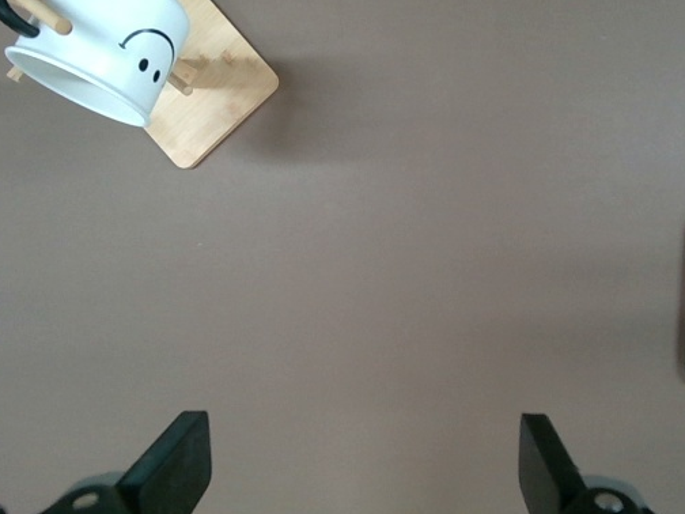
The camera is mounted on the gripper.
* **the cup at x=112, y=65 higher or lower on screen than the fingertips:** Higher.
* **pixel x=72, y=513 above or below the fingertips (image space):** Below.
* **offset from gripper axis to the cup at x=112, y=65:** 17.8 centimeters to the left and 16.2 centimeters up.
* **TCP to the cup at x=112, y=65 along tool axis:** 19.4 centimeters.
